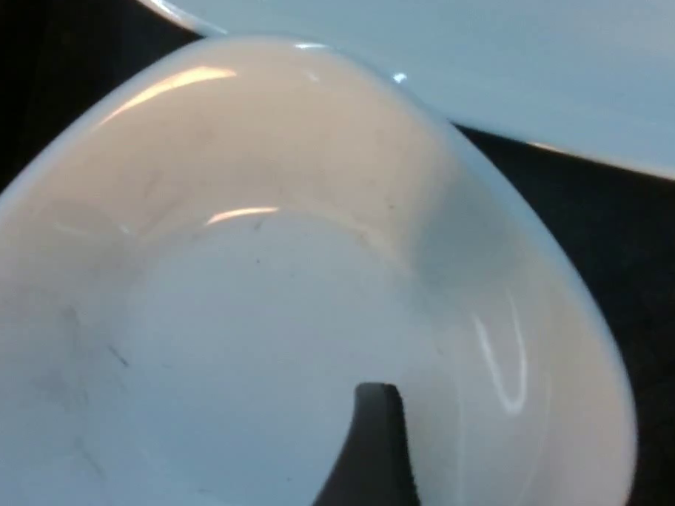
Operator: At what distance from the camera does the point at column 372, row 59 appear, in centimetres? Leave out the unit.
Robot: 13.4
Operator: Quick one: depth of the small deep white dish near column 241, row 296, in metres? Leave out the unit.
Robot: 0.143
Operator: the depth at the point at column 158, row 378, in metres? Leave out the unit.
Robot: 0.146
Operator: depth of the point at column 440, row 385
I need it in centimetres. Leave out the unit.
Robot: 13.4
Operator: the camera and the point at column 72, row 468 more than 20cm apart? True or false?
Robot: False.
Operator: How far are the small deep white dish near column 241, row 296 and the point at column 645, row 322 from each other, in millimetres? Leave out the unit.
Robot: 80
